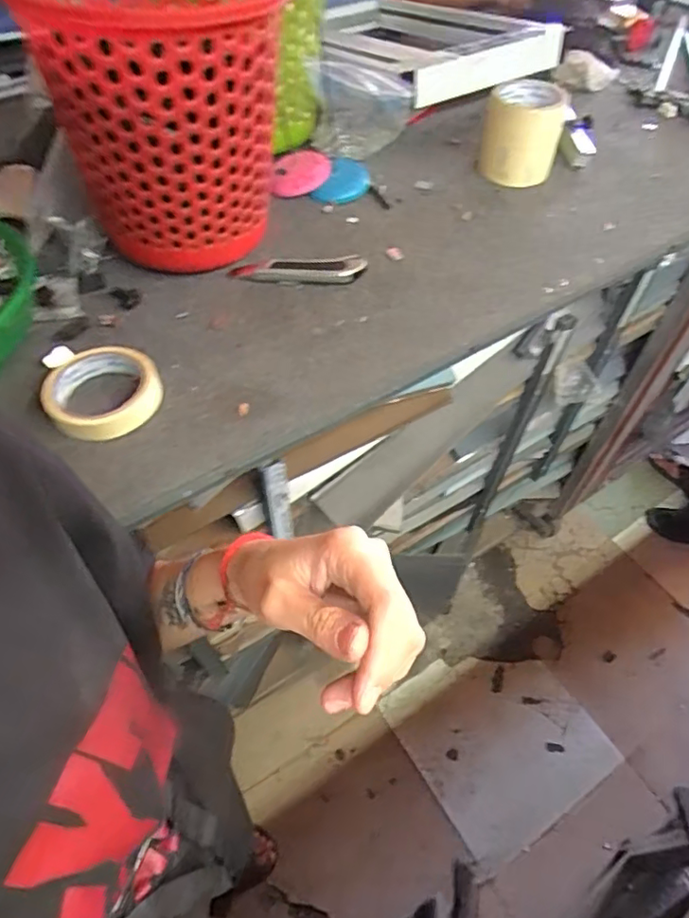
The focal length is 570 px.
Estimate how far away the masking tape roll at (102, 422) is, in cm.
52.4
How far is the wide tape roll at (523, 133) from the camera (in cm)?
75.8
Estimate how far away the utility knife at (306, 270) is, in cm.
63.9
